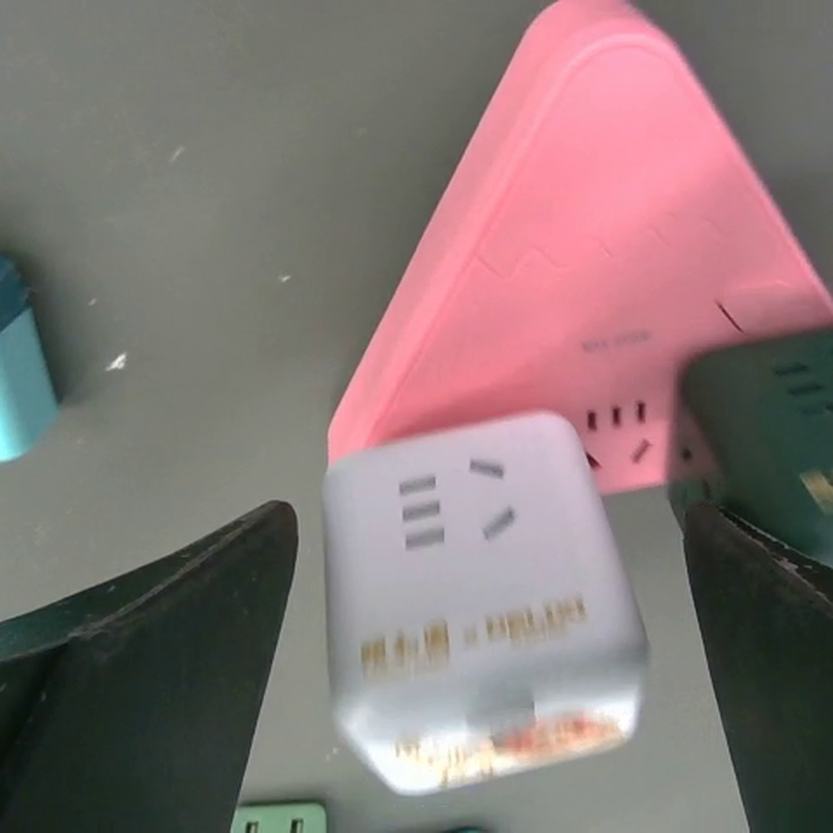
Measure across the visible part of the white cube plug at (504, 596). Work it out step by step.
Physical size ≈ 5.4 cm
Opposite edges: (329, 637), (622, 570)
Size in pixels = √((622 − 329)² + (637 − 570)²) = 301 px
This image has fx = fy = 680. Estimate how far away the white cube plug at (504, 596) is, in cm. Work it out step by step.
Depth = focal length × physical size / size in pixels = 680 × 5.4 / 301 = 12.2 cm
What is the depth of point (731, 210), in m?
0.14
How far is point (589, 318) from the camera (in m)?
0.15
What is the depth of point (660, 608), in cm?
25.8
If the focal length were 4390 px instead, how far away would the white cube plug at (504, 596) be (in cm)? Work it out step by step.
Depth = focal length × physical size / size in pixels = 4390 × 5.4 / 301 = 78.8 cm
